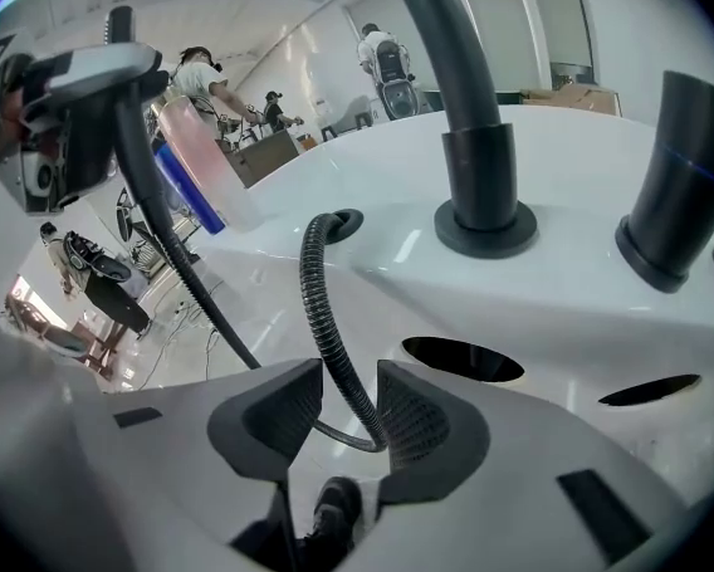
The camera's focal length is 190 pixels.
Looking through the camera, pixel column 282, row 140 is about 115.5 centimetres away.
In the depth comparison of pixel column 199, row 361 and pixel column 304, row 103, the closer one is pixel column 199, row 361.
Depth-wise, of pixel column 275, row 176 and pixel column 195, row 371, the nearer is pixel column 275, row 176.
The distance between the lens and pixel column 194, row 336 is 110.1 centimetres.
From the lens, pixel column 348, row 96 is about 249.1 centimetres away.
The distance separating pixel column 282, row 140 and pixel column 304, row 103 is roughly 313.6 centimetres.
